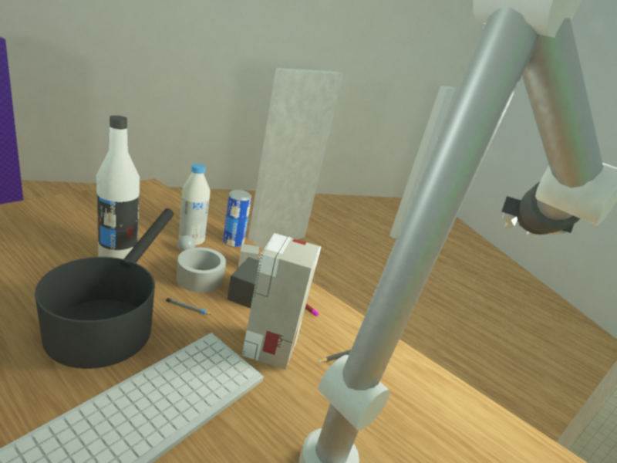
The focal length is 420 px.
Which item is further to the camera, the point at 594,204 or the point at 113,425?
the point at 113,425

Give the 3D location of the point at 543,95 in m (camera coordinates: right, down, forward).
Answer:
(0.210, -0.122, 0.380)

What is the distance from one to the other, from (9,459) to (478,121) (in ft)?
2.060

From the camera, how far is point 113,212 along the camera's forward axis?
82.0 cm

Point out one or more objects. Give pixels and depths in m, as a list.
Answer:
- box [279,299]: 0.669 m
- pot [99,300]: 0.776 m
- ball [186,243]: 0.952 m
- pencil [187,306]: 0.808 m

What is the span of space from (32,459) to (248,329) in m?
0.324

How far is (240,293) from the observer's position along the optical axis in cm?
84.1

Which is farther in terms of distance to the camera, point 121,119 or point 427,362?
point 427,362

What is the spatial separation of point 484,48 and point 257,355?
572 millimetres

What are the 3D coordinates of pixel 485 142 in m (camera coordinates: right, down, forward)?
(0.157, -0.079, 0.378)

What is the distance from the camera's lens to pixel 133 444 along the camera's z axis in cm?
54.3

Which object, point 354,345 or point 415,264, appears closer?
point 415,264

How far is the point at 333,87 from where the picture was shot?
2530 mm

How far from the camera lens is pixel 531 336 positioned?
8.425ft

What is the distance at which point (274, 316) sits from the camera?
685 mm

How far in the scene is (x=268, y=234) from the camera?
269.7cm

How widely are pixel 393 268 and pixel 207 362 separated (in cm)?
39.3

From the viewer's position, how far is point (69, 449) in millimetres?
521
